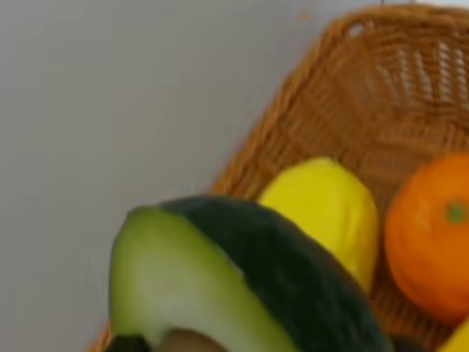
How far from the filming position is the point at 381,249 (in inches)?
11.82

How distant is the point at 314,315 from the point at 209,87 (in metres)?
0.23

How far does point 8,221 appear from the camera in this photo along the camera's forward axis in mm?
245

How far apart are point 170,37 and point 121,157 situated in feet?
0.18

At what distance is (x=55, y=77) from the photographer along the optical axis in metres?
0.24

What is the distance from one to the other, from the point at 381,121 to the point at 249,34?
95 millimetres

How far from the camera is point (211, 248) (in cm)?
8.5

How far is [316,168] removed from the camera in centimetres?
28.6

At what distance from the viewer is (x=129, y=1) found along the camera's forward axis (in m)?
0.26

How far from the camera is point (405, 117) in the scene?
1.151 ft

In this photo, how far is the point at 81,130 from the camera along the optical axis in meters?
0.26

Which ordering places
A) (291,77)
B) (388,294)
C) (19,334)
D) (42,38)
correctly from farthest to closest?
(291,77)
(388,294)
(19,334)
(42,38)

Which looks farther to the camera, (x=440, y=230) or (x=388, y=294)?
(x=388, y=294)

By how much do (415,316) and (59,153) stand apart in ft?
0.56

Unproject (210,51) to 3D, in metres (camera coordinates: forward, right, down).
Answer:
(0.296, -0.011, -0.059)

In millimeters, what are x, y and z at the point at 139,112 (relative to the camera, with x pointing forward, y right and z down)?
(276, -42, -28)

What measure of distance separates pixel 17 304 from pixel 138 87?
10.3 centimetres

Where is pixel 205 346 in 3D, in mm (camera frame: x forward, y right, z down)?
(85, -4, 23)

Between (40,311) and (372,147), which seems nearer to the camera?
(40,311)

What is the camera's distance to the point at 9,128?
0.23 m

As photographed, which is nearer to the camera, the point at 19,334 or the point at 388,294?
the point at 19,334

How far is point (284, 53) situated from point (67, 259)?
0.511 feet

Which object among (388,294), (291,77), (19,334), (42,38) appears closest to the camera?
(42,38)
